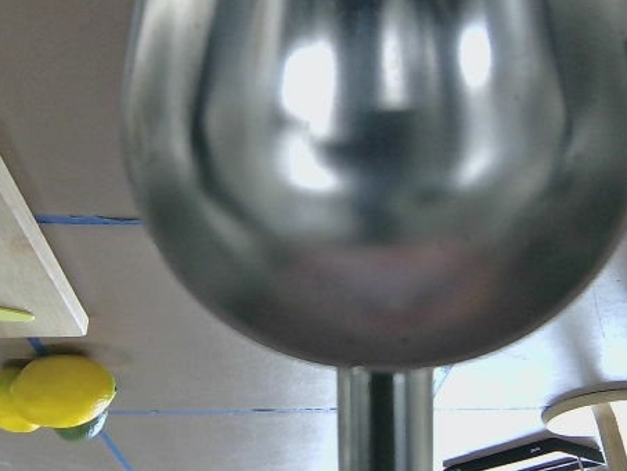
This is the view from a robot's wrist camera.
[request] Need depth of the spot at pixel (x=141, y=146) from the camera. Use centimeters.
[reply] 9.6
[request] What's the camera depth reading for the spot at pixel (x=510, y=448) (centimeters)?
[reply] 96.0
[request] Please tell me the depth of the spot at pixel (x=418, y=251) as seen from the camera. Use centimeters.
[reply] 8.5
